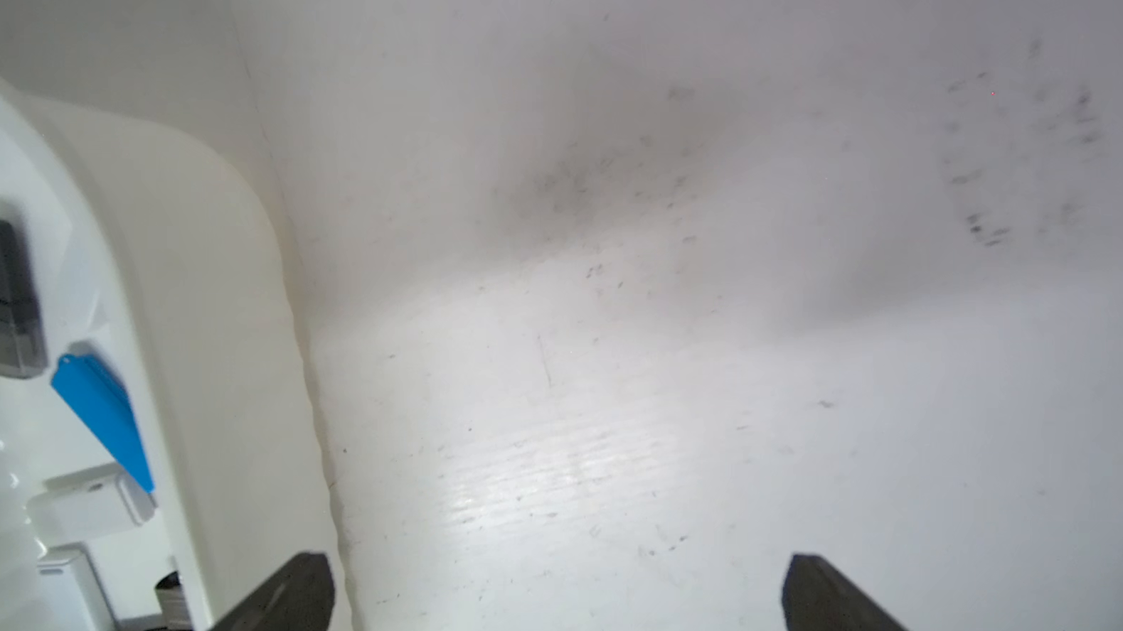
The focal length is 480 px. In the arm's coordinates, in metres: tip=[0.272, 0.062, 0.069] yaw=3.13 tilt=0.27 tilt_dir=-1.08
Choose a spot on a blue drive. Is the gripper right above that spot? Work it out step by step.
Blue drive: pixel (85, 384)
Going straight down, the gripper lands at: (572, 429)
Gap right in the image ≈ -0.170 m
Gap up in the image ≈ 0.009 m
Image right, in the arm's axes = (cos(yaw), sin(yaw)) = (cos(3.13), sin(3.13)) = (-1.000, 0.012)
Image up, in the arm's axes = (-sin(yaw), cos(yaw)) = (-0.012, -1.000)
Move = gap right * image right + gap up * image up = -0.170 * (-1.000, 0.012) + 0.009 * (-0.012, -1.000) = (0.170, -0.011) m
Target = tip + move = (0.272, 0.062) + (0.170, -0.011) = (0.442, 0.051) m
Distance to move = sqrt(0.170^2 + (-0.011)^2) = 0.170 m
Lined up (within 0.02 m)? 0.170 >= 0.02, so no
